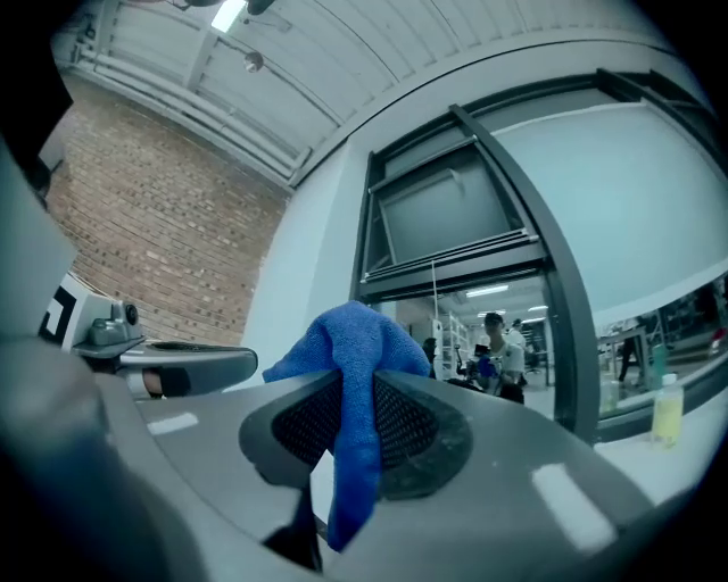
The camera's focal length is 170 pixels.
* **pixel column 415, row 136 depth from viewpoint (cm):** 120.0
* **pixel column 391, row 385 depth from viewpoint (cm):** 8.1
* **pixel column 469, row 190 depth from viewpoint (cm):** 82.5
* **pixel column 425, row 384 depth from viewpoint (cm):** 7.7
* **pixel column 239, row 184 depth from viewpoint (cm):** 147.4
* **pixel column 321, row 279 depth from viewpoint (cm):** 79.7
